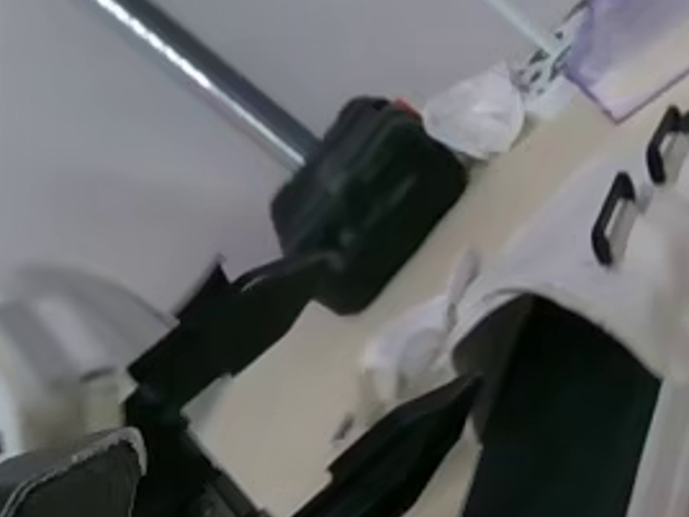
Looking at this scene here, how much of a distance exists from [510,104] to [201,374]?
1.477 ft

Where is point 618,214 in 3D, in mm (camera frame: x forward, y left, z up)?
(332, -91, 14)

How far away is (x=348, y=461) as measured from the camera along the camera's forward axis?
12.66 inches

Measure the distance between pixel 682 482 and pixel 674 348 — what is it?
47 mm

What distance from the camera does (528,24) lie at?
27.69 inches

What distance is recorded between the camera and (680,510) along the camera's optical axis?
272mm

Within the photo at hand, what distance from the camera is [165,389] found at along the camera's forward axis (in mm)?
299

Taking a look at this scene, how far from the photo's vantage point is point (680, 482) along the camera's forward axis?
278mm

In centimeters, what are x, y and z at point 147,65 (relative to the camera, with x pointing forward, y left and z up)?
(120.0, 22.5, 21.9)

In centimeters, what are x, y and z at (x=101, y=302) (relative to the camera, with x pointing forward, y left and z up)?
(30.8, 7.3, -1.4)

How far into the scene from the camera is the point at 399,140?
707 millimetres

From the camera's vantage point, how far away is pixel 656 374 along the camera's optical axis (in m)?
0.303

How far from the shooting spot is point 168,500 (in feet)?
0.929

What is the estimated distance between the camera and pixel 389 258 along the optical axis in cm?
72.9
